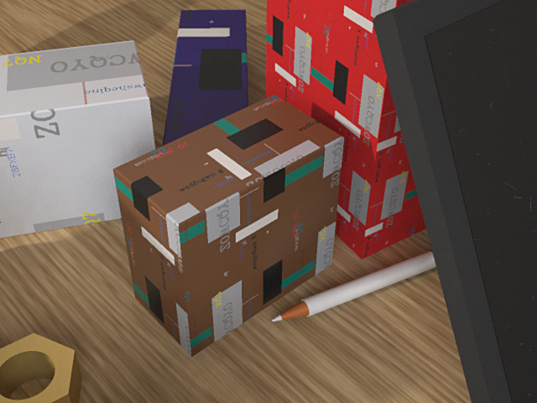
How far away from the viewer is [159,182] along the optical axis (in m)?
0.289

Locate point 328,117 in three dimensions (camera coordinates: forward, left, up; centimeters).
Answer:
(35.2, -3.1, 4.3)

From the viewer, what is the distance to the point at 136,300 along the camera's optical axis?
350 mm

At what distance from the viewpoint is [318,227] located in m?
0.341

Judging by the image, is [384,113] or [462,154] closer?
[462,154]

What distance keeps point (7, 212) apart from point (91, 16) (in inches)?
10.78

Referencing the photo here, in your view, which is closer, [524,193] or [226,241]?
[524,193]

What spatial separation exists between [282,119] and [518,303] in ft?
0.487

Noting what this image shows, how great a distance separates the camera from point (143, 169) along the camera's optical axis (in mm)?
296

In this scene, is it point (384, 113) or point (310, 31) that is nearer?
point (384, 113)

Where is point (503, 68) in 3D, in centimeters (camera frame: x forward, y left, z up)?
(20.3, -6.9, 3.9)

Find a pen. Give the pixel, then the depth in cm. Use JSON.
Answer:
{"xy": [360, 286], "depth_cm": 34.8}

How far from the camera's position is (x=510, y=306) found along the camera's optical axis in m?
0.214

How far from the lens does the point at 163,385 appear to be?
312 millimetres

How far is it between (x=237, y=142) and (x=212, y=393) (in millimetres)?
113

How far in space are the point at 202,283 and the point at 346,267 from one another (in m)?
0.099

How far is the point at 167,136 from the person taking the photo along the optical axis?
0.392 metres

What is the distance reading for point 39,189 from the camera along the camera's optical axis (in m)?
0.369
